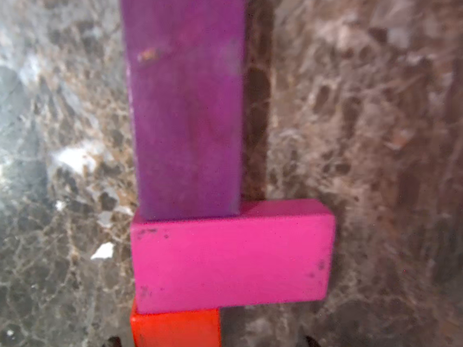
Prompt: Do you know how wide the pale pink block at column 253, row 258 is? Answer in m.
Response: 0.028 meters

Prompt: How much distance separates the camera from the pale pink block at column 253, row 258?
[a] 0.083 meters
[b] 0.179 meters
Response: [a] 0.083 meters

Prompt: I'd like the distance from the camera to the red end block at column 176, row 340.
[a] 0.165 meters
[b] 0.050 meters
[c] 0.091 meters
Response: [c] 0.091 meters

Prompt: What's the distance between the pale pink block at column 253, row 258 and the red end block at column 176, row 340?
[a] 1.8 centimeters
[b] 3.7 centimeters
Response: [b] 3.7 centimeters

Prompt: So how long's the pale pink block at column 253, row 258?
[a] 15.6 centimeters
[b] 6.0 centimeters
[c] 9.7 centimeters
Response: [b] 6.0 centimeters

